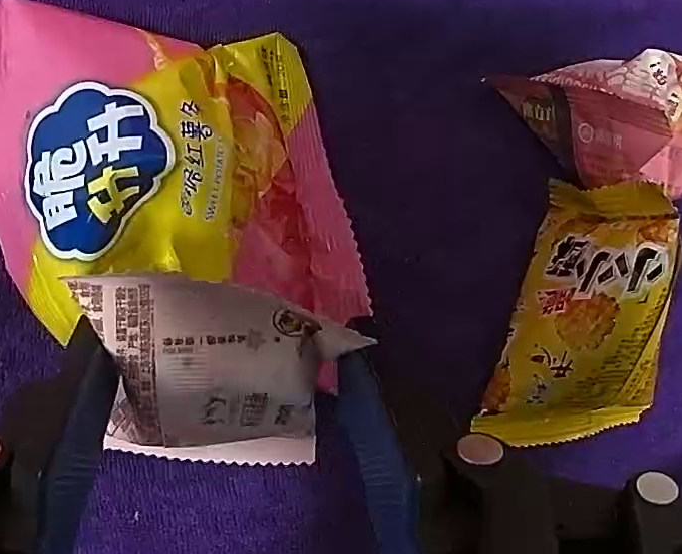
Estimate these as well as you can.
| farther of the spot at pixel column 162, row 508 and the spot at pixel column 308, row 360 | spot at pixel column 162, row 508 |
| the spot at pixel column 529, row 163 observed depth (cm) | 21.4 |
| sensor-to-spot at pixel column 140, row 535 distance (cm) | 15.0 |
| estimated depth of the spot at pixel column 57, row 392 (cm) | 8.9 |
